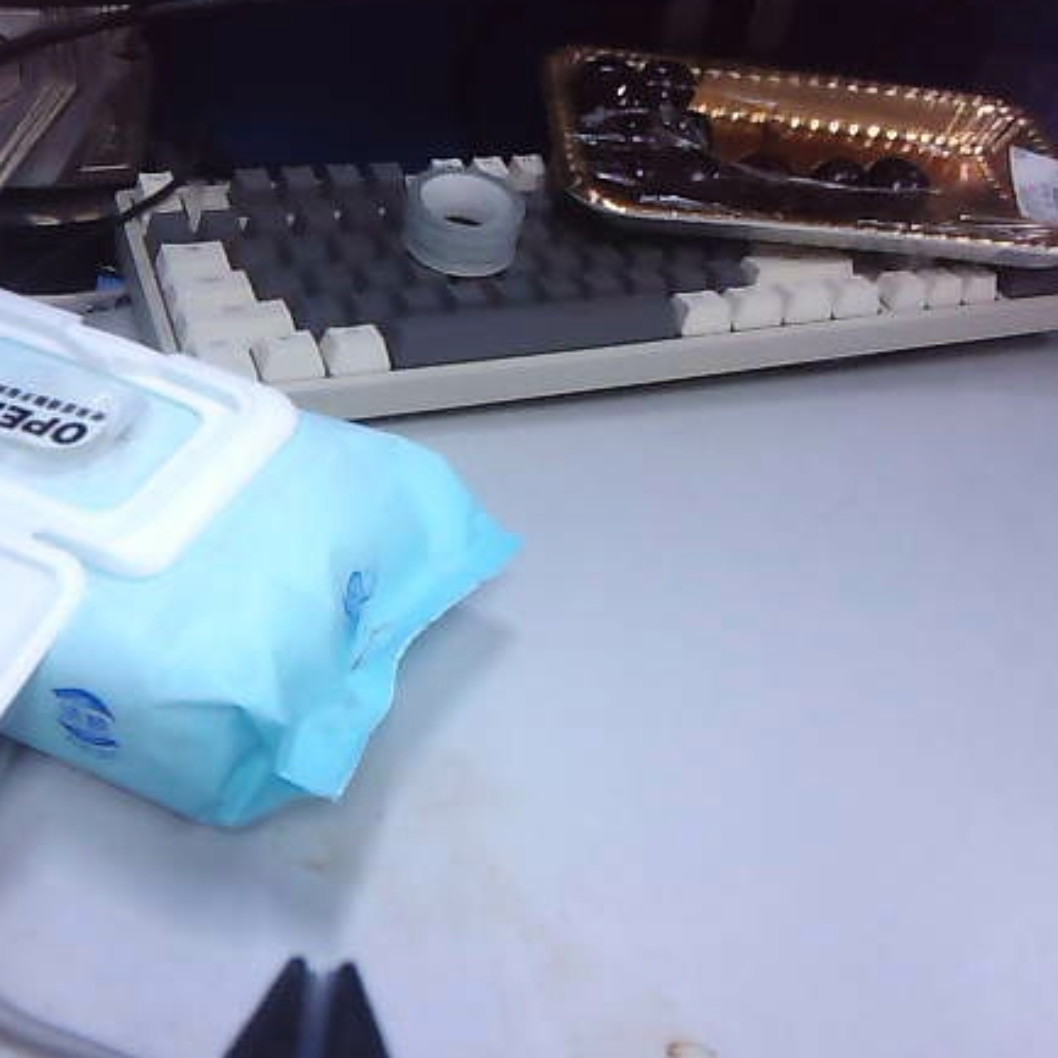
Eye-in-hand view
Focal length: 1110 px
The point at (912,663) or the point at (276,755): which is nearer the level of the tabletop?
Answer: the point at (912,663)
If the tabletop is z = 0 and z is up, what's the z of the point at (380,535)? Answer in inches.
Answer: ~1.7 inches
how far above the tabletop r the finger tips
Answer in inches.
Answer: ~5.2 inches
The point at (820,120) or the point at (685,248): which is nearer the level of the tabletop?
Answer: the point at (685,248)
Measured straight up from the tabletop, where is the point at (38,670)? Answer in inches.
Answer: ~1.6 inches
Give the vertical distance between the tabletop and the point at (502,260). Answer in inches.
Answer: ~1.7 inches
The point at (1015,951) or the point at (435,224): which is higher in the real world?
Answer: the point at (435,224)
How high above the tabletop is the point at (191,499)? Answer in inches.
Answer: ~2.3 inches
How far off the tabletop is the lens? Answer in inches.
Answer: ~8.6 inches
